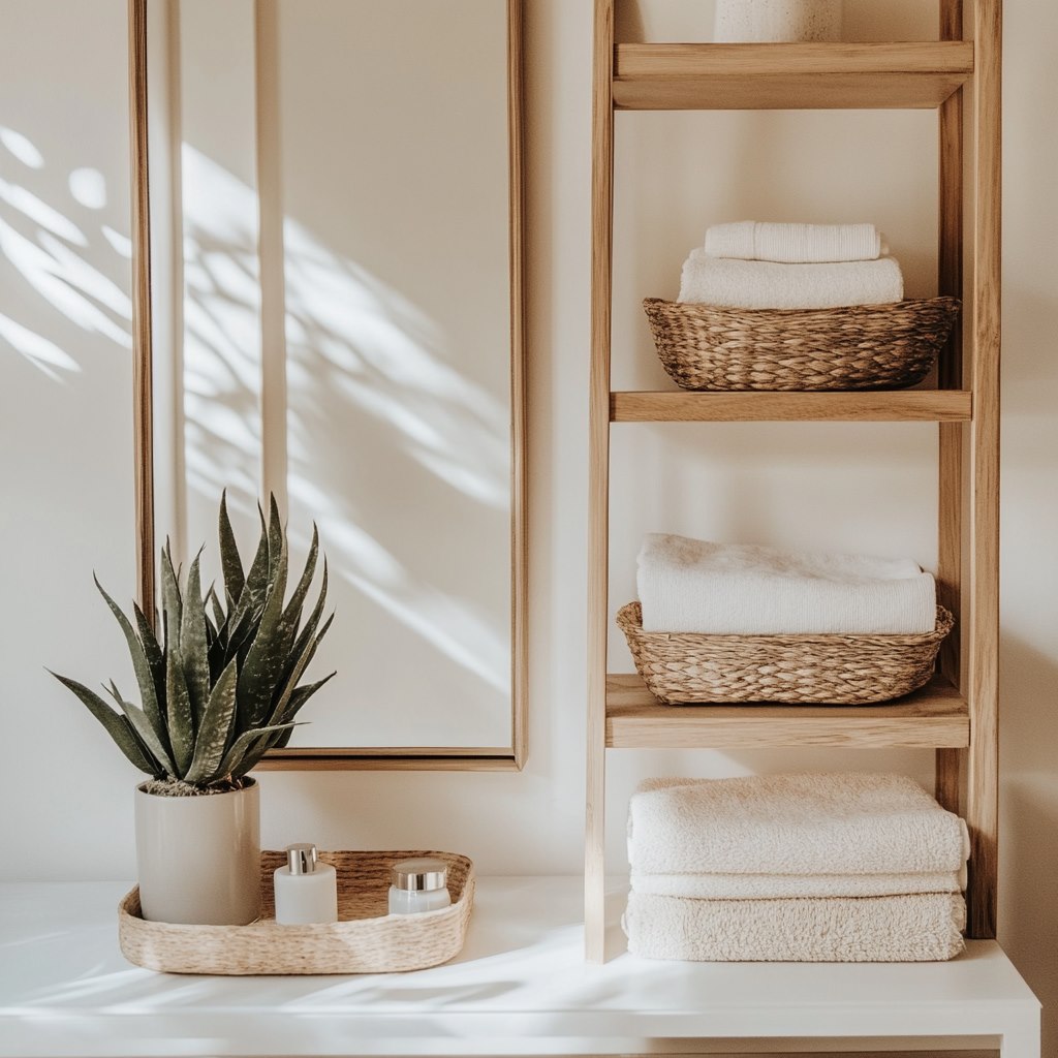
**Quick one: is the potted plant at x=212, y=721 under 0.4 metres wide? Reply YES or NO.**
YES

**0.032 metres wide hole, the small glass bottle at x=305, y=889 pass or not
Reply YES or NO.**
NO

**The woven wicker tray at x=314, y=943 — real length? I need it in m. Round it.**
0.3 metres

